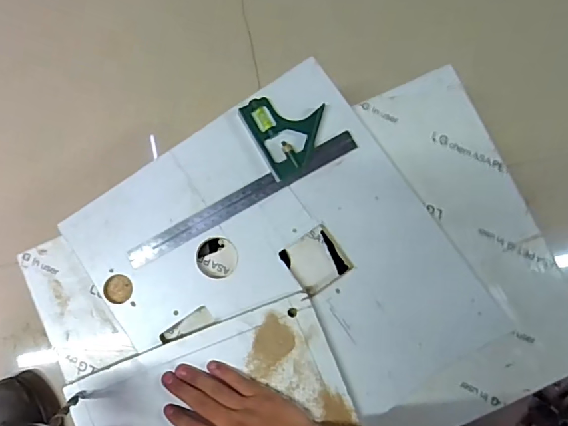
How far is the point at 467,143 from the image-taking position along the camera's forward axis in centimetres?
62.2

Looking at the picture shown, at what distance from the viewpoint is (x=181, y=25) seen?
0.830 metres

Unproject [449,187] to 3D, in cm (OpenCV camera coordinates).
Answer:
(20.0, -3.1, 61.8)

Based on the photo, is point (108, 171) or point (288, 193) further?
point (108, 171)

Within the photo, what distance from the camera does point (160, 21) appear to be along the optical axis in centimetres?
83.2

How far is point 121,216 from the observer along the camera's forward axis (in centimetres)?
54.0

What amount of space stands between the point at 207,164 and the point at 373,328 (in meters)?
0.277

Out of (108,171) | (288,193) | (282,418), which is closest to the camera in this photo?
(282,418)

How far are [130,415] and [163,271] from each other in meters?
0.166

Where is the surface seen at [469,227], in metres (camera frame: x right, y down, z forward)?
(0.222, 0.019, 0.612)

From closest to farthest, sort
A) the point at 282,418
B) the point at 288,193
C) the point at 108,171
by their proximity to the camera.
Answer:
the point at 282,418, the point at 288,193, the point at 108,171

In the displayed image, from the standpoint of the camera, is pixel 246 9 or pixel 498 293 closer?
pixel 498 293

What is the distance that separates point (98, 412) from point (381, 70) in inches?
27.43

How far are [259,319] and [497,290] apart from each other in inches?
11.75

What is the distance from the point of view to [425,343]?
57.2 centimetres

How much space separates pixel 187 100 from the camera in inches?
32.41

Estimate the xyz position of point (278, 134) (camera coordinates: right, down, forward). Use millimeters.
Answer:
(-10, -95, 572)

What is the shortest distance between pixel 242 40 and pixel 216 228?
1.378 feet

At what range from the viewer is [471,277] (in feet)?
1.948

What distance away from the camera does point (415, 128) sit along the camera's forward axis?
0.621m

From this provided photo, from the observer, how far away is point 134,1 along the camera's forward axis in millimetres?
837

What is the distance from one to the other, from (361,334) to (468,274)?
0.148m

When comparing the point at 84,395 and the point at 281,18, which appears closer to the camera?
the point at 84,395
